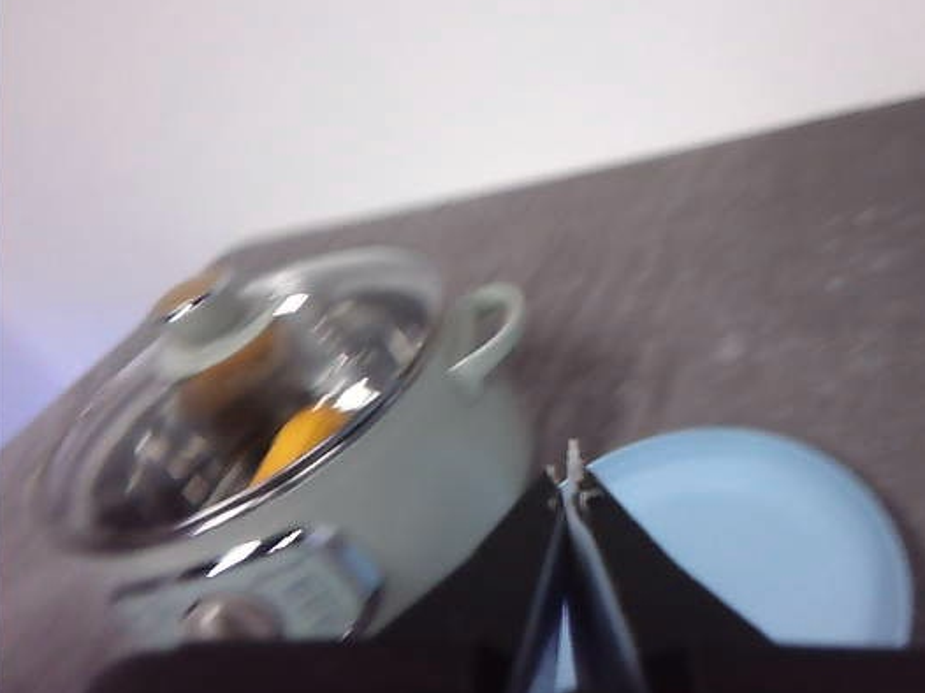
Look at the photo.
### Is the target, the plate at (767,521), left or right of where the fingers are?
right

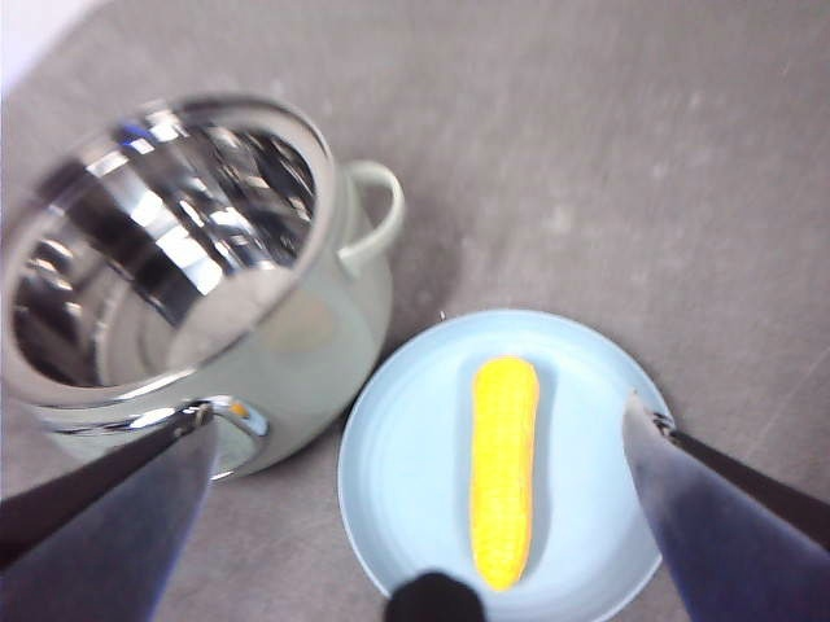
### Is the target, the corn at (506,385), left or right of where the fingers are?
right

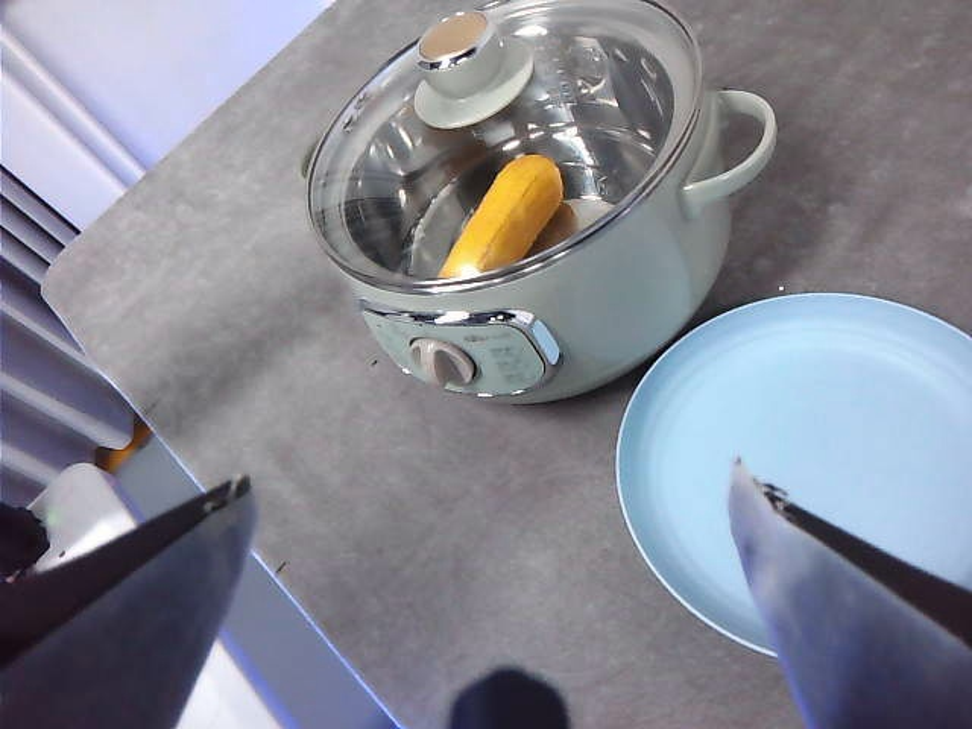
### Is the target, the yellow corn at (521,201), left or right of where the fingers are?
right

